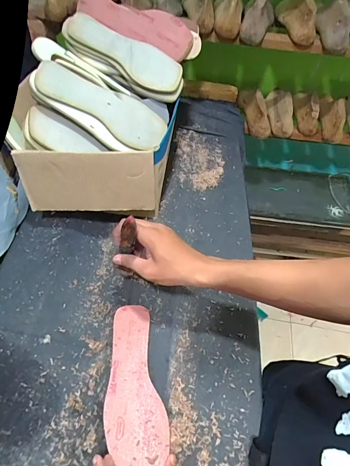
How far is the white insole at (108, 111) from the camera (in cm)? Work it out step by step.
Opposite edges: (39, 66), (161, 140)
Actual size ≈ 25.5 cm
Size in the image = √((161 - 39)² + (140 - 66)²) = 143 px
Focal length ≈ 310 px
Distance from the camera = focal length × actual size / size in the image = 310 × 25.5 / 143 = 55.3 cm
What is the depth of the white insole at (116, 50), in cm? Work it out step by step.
Opposite edges: (62, 25), (179, 84)
Actual size ≈ 25.3 cm
Size in the image = √((179 - 62)² + (84 - 25)²) = 131 px
Distance from the camera = focal length × actual size / size in the image = 310 × 25.3 / 131 = 59.9 cm
